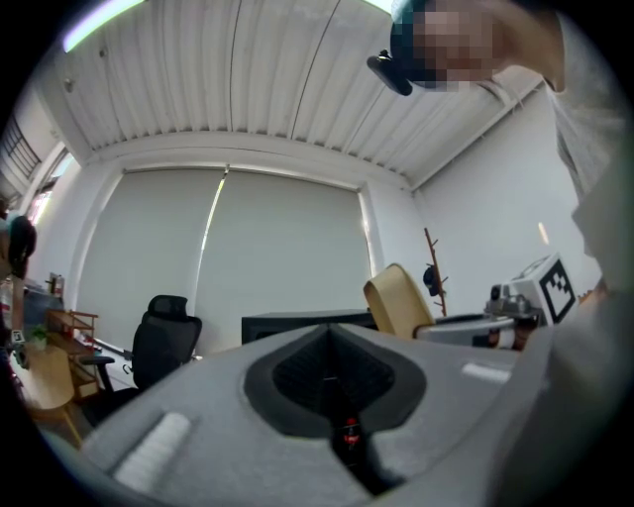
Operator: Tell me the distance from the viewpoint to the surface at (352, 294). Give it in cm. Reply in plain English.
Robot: Measured from the camera, the surface at (352, 294) is 148.3 cm away.
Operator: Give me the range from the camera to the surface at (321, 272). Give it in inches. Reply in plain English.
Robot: Relative to the camera, the surface at (321, 272) sits at a depth of 57.5 in.
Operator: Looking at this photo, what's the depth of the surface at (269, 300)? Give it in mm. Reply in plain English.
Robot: The camera is separated from the surface at (269, 300) by 1230 mm.
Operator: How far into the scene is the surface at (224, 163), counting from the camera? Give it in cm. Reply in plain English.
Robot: The surface at (224, 163) sits 144.5 cm from the camera.
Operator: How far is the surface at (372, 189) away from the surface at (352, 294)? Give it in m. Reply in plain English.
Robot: The estimated distance from the surface at (352, 294) to the surface at (372, 189) is 1.385 m.
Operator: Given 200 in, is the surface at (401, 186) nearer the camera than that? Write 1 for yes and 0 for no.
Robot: 1
